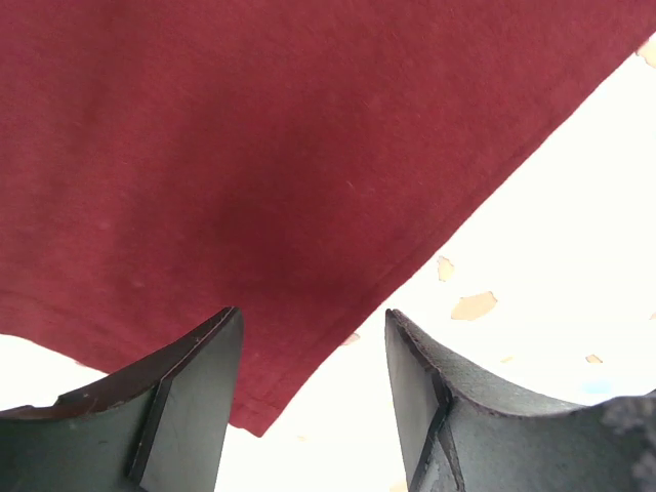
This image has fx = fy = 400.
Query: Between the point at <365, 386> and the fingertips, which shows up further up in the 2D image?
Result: the fingertips
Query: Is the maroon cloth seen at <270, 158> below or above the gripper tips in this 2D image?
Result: above
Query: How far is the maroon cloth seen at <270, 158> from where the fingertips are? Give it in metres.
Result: 0.058 metres
